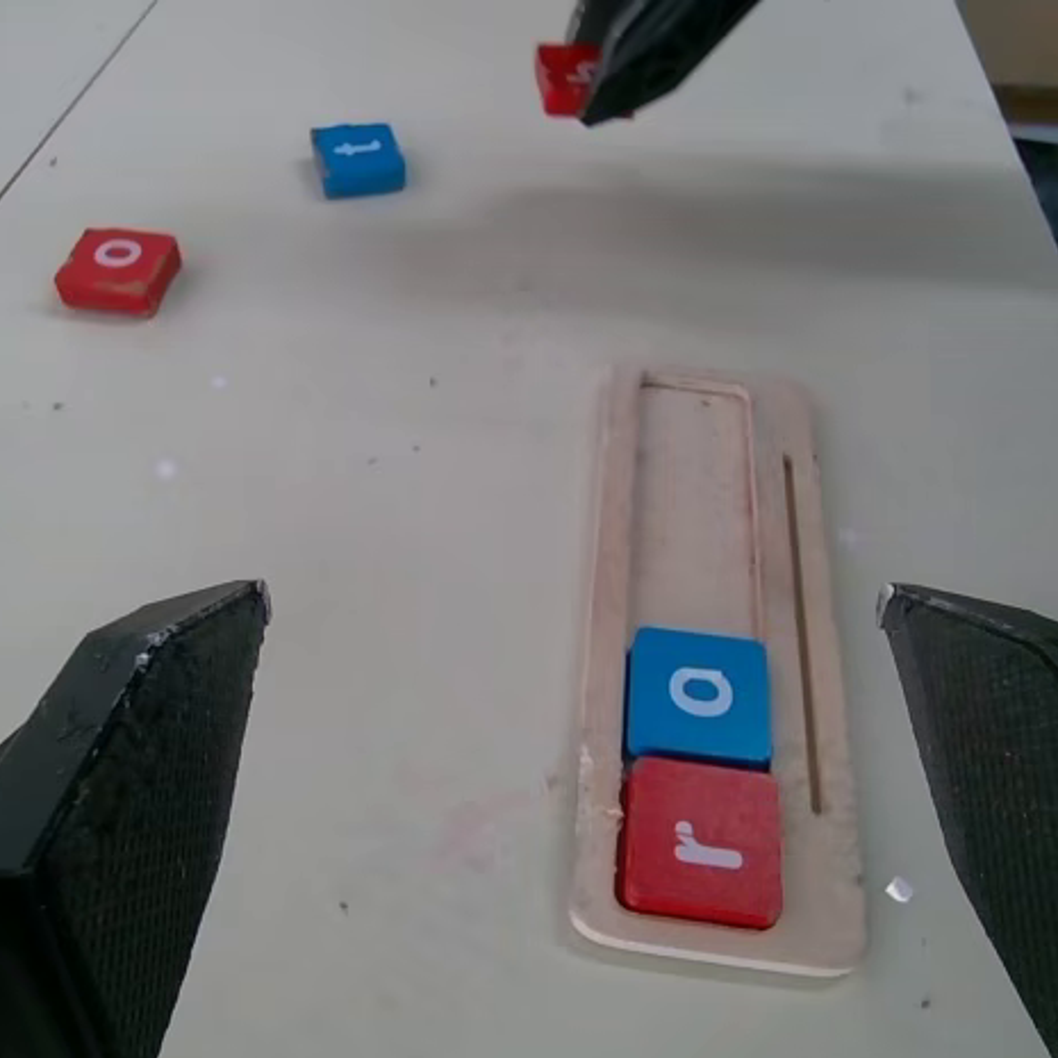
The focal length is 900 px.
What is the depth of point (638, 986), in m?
0.17
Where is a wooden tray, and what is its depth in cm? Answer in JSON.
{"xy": [708, 517], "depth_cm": 23.6}
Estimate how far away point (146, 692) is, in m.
0.07
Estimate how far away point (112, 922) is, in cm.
6.6
